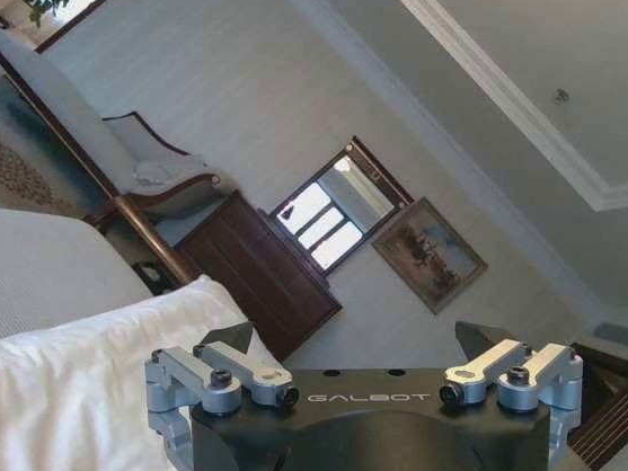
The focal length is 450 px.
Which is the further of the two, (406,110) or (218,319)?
(406,110)

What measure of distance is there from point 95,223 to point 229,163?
2.073 meters

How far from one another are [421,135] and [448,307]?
1465mm

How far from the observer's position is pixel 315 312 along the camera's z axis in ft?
10.582

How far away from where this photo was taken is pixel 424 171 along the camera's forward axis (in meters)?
3.731

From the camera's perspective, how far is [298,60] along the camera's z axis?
3.781 meters

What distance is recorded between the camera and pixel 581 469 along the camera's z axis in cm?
225.7

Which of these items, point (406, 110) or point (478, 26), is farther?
point (406, 110)

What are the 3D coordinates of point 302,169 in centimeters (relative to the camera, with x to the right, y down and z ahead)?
(-9.1, -55.5, 374.3)

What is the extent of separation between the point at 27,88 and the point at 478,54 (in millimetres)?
2961

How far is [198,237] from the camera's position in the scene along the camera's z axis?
3.256 m

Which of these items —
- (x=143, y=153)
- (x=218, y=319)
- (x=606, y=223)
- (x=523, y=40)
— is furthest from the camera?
(x=143, y=153)

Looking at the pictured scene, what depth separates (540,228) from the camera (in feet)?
11.662

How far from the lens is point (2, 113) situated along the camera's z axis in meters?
3.076

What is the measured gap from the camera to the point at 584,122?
7.951ft

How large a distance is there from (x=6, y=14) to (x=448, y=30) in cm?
440.2

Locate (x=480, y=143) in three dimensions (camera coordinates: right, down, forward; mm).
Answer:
(1272, -700, 3322)

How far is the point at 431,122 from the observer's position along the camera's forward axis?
3.709 m

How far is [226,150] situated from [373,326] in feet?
6.294

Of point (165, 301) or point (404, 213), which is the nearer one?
point (165, 301)

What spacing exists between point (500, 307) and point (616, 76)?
2.143 m

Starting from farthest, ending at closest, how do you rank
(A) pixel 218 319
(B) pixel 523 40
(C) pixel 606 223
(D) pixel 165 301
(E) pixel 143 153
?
(E) pixel 143 153
(C) pixel 606 223
(B) pixel 523 40
(A) pixel 218 319
(D) pixel 165 301

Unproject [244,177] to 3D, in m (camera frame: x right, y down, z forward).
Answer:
(-0.582, -0.487, 3.745)
